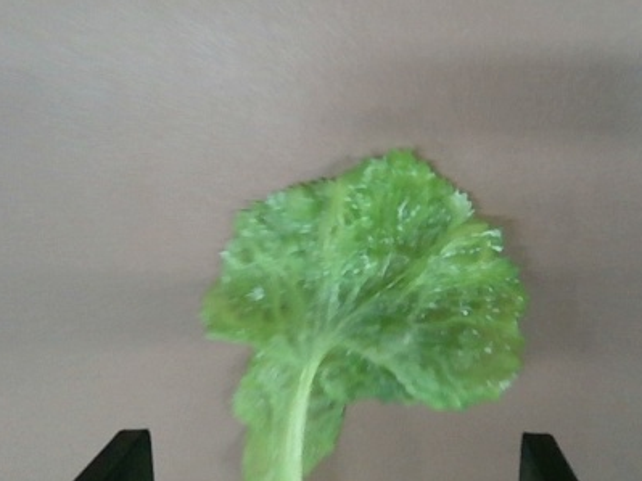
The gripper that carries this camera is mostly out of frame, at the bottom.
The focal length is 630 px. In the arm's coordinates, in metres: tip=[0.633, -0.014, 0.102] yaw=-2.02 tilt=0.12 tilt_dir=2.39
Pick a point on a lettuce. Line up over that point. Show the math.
Lettuce: pixel (370, 296)
Where the gripper would land: (357, 341)
Offset right in the image ≈ 0.005 m
Offset up in the image ≈ 0.017 m
Image right, in the arm's axes = (cos(yaw), sin(yaw)) = (cos(-2.02), sin(-2.02)) = (-0.434, -0.901)
Image up, in the arm's axes = (-sin(yaw), cos(yaw)) = (0.901, -0.434)
Move = offset right * image right + offset up * image up = 0.005 * (-0.434, -0.901) + 0.017 * (0.901, -0.434) = (0.013, -0.012) m
Goal = tip + move = (0.633, -0.014) + (0.013, -0.012) = (0.646, -0.026) m
Distance to move = sqrt(0.013^2 + (-0.012)^2) = 0.018 m
Already lined up (within 0.02 m)? 0.018 < 0.02, so yes
